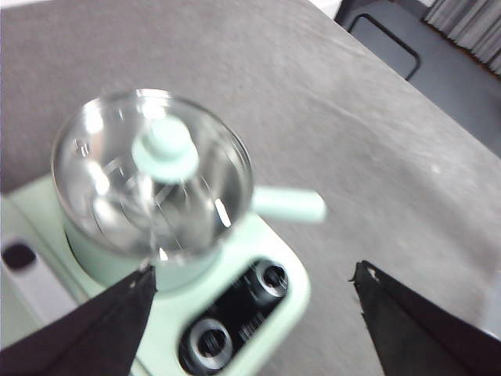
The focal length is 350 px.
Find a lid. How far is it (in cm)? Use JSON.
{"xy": [152, 172], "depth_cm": 26.6}
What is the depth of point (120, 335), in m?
0.097
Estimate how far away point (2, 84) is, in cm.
45.1
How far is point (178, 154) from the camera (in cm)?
26.4
